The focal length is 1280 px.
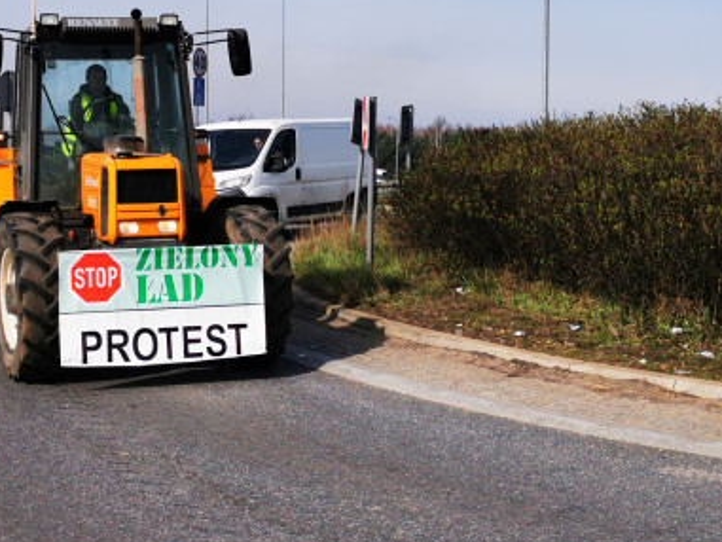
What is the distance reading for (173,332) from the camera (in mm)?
9142

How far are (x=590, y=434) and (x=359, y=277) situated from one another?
6.48 m

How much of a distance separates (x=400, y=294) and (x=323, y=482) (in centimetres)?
686

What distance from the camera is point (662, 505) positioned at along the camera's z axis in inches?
241

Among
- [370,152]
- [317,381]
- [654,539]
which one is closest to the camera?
[654,539]

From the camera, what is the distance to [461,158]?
47.9ft

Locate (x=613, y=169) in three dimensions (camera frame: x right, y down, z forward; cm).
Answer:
(229, -93, 1163)

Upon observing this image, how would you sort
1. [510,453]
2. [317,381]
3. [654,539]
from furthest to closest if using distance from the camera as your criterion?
[317,381] > [510,453] > [654,539]

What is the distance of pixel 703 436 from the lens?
7.56 metres

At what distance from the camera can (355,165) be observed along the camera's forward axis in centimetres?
2549

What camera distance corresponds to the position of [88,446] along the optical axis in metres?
7.36

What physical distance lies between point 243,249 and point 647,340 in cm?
332

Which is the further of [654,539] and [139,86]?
[139,86]

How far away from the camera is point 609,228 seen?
11268 mm

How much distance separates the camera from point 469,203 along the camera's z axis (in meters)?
13.6

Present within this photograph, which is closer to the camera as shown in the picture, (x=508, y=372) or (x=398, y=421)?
(x=398, y=421)

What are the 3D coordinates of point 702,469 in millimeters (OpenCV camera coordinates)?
(1794, 1035, 6836)

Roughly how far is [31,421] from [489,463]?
2950mm

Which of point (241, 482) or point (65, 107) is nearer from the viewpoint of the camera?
point (241, 482)

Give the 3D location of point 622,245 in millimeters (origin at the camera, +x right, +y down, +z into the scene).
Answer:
(2282, -228, 11201)

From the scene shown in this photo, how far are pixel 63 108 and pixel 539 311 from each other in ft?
15.0

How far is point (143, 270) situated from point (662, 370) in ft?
12.4

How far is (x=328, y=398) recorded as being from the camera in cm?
873
